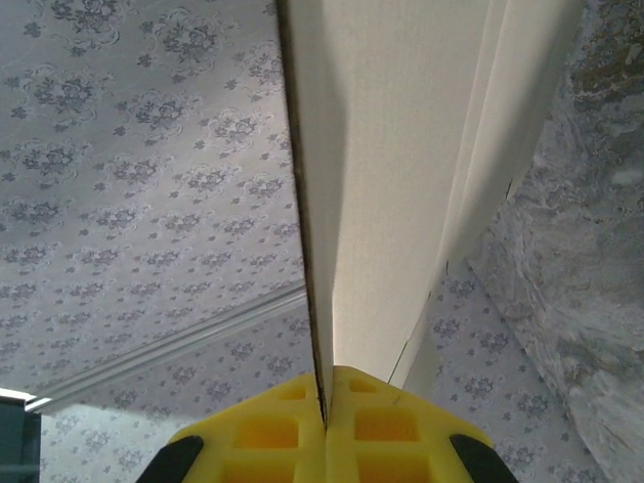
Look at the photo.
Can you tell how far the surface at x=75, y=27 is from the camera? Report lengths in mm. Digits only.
337

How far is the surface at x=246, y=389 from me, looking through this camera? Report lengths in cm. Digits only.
77.5

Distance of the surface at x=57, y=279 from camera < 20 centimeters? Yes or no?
no

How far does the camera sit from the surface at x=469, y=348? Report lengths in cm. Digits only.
72.7

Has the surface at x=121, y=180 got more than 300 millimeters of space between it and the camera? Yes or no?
yes

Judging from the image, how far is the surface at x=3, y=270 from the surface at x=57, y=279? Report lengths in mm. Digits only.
66

